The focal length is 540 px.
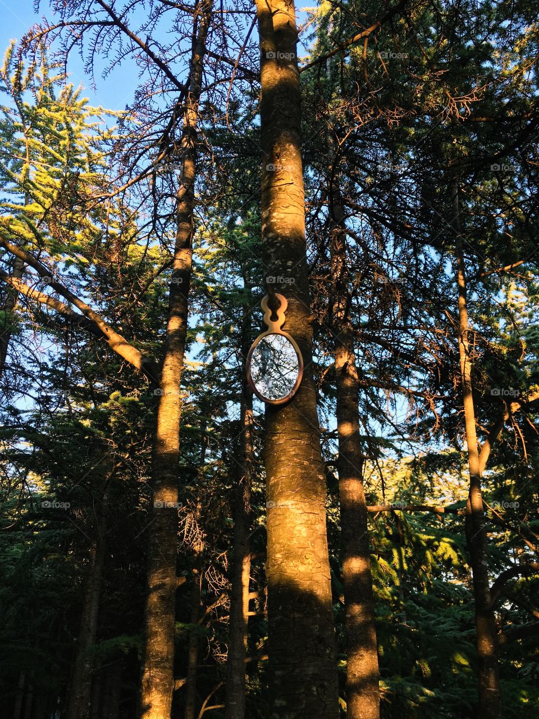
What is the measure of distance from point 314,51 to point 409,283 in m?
5.88

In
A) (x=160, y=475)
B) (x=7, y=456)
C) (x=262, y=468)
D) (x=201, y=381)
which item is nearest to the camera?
(x=160, y=475)

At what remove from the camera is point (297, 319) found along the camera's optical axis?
3.20 m

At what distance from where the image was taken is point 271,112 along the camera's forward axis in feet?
12.4

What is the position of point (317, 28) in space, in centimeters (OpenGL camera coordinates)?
(97, 666, -1080)

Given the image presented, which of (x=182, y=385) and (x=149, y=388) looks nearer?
(x=149, y=388)

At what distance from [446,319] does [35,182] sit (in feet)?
41.0

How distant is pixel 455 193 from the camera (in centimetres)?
808

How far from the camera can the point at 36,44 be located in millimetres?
6629

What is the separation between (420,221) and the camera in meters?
7.76

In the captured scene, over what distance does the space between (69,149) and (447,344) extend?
1279 cm

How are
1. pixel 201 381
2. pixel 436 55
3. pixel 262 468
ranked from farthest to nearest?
pixel 201 381 > pixel 262 468 > pixel 436 55

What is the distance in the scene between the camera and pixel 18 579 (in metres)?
13.2

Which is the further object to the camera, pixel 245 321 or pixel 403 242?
pixel 245 321

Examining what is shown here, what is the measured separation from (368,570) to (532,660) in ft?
32.4

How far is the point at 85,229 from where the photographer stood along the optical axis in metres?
13.0

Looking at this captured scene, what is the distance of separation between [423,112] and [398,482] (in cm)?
1363

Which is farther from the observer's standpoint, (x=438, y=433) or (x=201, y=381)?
(x=201, y=381)

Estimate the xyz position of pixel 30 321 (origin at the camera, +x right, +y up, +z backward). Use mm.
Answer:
(-5234, 841, -11742)

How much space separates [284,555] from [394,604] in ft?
34.4

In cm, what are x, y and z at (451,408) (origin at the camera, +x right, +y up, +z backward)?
(341, -92, -1007)

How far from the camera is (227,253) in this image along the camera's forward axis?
1365 centimetres

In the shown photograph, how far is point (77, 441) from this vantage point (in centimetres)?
1199
